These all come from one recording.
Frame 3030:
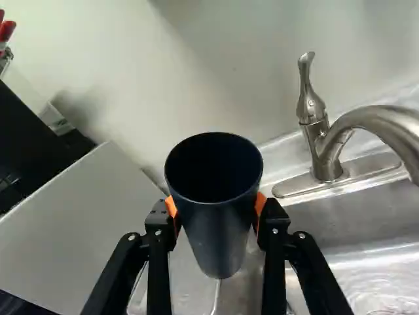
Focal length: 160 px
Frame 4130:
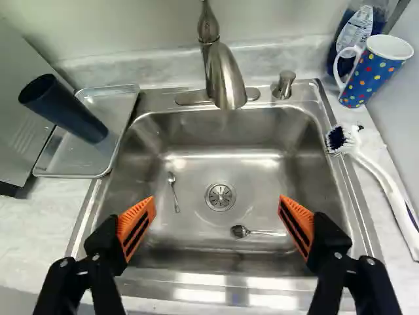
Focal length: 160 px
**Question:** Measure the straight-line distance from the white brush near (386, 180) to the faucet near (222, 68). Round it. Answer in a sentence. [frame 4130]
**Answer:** That's roughly 38 centimetres.

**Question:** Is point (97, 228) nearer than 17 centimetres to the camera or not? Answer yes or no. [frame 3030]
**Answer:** no

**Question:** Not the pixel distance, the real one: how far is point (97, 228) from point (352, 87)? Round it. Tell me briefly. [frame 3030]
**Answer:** roughly 65 centimetres

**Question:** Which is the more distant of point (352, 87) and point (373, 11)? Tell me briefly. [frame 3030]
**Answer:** Probably point (352, 87).

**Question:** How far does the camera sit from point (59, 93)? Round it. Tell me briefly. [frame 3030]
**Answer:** Maybe 46 centimetres.

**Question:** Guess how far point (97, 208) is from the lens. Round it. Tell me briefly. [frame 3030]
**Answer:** 36 centimetres or so.

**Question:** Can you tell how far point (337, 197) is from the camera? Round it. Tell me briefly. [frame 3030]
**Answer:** Estimated at 33 centimetres.

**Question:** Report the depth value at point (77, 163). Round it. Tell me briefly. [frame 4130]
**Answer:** 43 centimetres, roughly.

